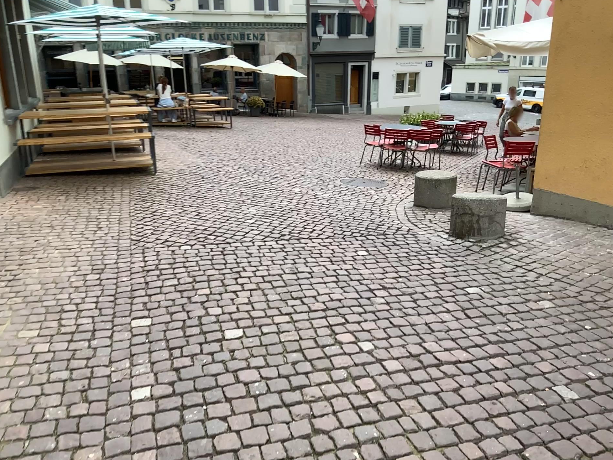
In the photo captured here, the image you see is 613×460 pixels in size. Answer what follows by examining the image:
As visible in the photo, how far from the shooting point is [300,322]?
3143mm

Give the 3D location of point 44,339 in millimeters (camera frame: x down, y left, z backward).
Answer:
(615, 1470, -2892)

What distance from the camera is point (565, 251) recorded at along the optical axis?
460 centimetres

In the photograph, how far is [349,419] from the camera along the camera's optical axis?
226cm

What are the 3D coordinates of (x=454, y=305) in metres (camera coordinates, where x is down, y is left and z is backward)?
(0.50, -0.97, -3.43)

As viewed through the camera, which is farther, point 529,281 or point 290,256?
point 290,256

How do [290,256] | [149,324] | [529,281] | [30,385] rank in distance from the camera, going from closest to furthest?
1. [30,385]
2. [149,324]
3. [529,281]
4. [290,256]

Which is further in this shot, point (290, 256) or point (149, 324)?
point (290, 256)

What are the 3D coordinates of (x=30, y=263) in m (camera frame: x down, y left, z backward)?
(0.27, 2.20, -4.11)

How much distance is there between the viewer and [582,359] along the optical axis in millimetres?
2774

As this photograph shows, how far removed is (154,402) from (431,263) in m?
2.59

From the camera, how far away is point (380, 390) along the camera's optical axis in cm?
247

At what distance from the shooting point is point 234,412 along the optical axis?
229cm

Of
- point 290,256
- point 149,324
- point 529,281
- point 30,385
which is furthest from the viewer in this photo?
point 290,256

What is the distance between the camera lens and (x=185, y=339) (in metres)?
2.93

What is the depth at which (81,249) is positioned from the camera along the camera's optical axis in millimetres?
4395

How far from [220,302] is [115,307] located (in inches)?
26.2

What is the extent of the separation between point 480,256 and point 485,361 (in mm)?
1854

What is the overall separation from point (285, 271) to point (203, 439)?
193cm

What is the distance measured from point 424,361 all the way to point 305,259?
5.53 ft

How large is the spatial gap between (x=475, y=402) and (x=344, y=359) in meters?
0.69

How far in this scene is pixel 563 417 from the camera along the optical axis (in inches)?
90.3
